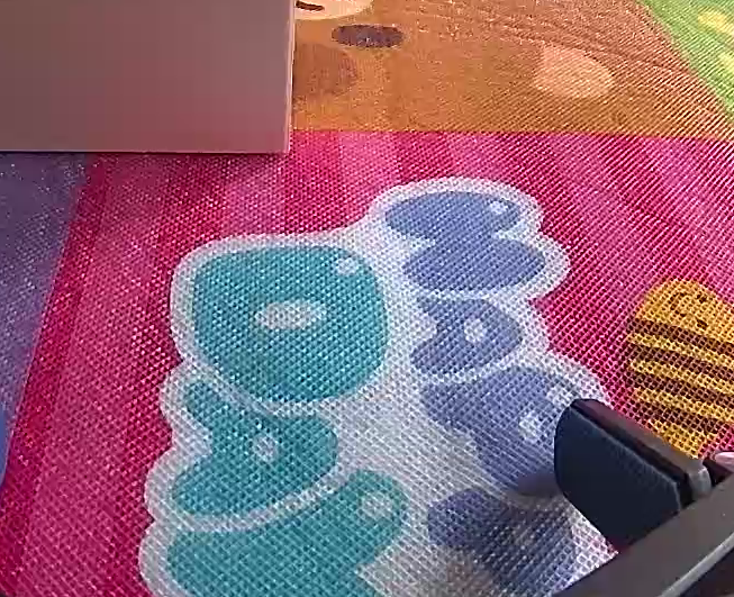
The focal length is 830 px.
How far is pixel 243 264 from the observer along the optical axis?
19.6 centimetres

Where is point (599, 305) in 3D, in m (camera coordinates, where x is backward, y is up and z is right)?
(-0.195, -0.002, 0.056)

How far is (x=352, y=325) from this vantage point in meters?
0.185

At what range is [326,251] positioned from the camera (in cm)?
20.1

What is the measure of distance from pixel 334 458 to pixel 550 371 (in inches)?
2.06

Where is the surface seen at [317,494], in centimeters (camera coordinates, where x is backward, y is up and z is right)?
(-15.4, -3.7, -0.9)

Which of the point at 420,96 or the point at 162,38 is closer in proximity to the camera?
the point at 162,38

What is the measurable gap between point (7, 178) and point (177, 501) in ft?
0.369

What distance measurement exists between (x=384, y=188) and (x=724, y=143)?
118 millimetres

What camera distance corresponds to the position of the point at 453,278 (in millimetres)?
198

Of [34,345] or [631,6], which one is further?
[631,6]

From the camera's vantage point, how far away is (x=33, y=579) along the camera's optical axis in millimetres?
134

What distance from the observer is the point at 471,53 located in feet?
0.909

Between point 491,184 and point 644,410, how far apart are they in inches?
3.14

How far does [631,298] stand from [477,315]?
40 millimetres

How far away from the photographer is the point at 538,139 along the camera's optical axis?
24.2 centimetres

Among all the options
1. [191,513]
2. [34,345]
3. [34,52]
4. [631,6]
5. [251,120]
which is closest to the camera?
[191,513]

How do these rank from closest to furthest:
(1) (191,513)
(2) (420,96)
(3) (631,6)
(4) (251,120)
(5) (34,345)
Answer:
(1) (191,513) < (5) (34,345) < (4) (251,120) < (2) (420,96) < (3) (631,6)

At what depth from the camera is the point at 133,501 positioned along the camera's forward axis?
0.488 feet

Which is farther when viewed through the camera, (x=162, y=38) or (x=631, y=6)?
(x=631, y=6)

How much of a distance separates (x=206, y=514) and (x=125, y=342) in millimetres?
46

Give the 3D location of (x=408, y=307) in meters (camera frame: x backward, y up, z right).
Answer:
(-0.190, -0.002, 0.009)

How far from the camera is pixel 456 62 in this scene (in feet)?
0.890
